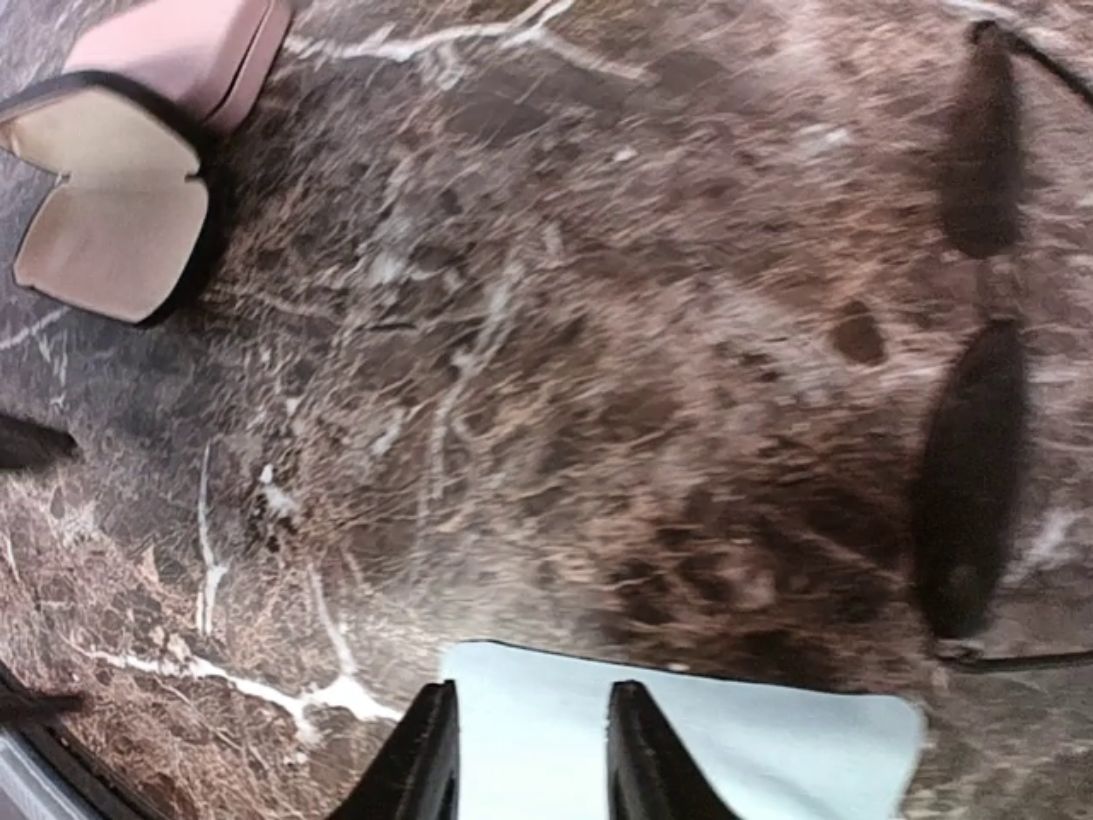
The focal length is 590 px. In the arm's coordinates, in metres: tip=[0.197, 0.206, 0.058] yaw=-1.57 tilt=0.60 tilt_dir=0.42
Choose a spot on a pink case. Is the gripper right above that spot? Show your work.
Pink case: at (202, 52)
Going straight down, the gripper lands at: (587, 630)
Offset right in the picture ≈ -0.136 m
Offset up in the picture ≈ 0.195 m
Picture right, in the arm's axes = (cos(yaw), sin(yaw)) = (cos(-1.57), sin(-1.57)) = (0.001, -1.000)
Picture up, in the arm's axes = (-sin(yaw), cos(yaw)) = (1.000, 0.001)
Move = offset right × picture right + offset up × picture up = -0.136 × (0.001, -1.000) + 0.195 × (1.000, 0.001) = (0.195, 0.136) m
Goal = tip + move = (0.197, 0.206) + (0.195, 0.136) = (0.392, 0.342) m
Distance to move = √(0.195² + 0.136²) = 0.238 m
Lined up (within 0.02 m)? 0.238 ≥ 0.02, so no
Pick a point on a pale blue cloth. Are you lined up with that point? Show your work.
Pale blue cloth: at (783, 752)
Going straight down, the gripper lands at: (587, 630)
Offset right in the picture ≈ 0.053 m
Offset up in the picture ≈ -0.034 m
Picture right, in the arm's axes = (cos(yaw), sin(yaw)) = (cos(-1.57), sin(-1.57)) = (0.001, -1.000)
Picture up, in the arm's axes = (-sin(yaw), cos(yaw)) = (1.000, 0.001)
Move = offset right × picture right + offset up × picture up = 0.053 × (0.001, -1.000) + (-0.034) × (1.000, 0.001) = (-0.034, -0.053) m
Goal = tip + move = (0.197, 0.206) + (-0.034, -0.053) = (0.163, 0.153) m
Distance to move = √((-0.034)² + (-0.053)²) = 0.063 m
Lined up (within 0.02 m)? 0.063 ≥ 0.02, so no
